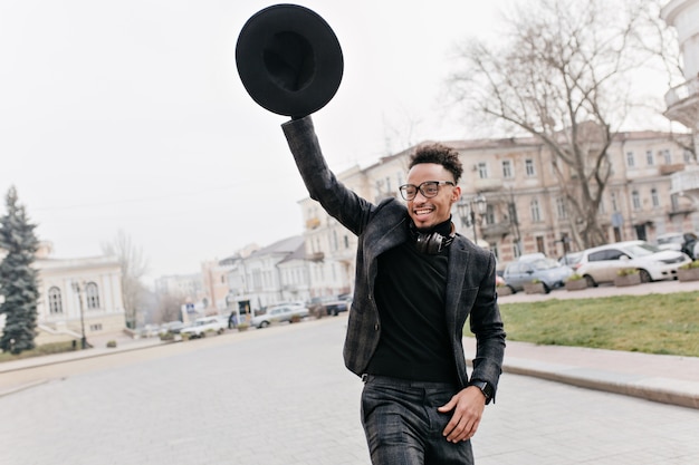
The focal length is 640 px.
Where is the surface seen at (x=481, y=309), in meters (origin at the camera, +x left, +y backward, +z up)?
(-0.57, -2.77, -0.33)

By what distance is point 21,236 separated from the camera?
4825cm

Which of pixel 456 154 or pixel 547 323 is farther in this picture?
pixel 547 323

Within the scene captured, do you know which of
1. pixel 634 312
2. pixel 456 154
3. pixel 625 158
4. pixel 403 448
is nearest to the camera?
pixel 403 448

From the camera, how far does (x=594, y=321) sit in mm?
13820

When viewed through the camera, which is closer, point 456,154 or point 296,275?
point 456,154

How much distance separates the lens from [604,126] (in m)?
35.8

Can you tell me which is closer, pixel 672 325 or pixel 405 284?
pixel 405 284

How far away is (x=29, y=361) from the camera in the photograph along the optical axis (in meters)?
39.5

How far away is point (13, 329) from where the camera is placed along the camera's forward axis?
4512cm

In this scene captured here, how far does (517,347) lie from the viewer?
12.6 m

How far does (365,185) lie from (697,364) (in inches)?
2056

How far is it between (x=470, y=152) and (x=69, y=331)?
36.7 m

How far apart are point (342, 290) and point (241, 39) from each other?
6138 cm

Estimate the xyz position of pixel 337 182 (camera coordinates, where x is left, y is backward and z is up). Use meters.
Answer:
(0.05, -2.62, 0.21)

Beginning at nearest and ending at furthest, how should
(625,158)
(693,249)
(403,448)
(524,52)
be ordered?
1. (403,448)
2. (693,249)
3. (524,52)
4. (625,158)

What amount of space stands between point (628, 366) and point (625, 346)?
1.72m

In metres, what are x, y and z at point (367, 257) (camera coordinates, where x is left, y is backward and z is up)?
(-0.07, -2.60, -0.10)

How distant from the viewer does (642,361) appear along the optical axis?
351 inches

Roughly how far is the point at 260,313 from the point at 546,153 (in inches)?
1132

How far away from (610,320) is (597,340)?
239 centimetres

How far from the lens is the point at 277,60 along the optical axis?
250cm

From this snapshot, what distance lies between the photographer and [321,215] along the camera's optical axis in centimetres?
6944
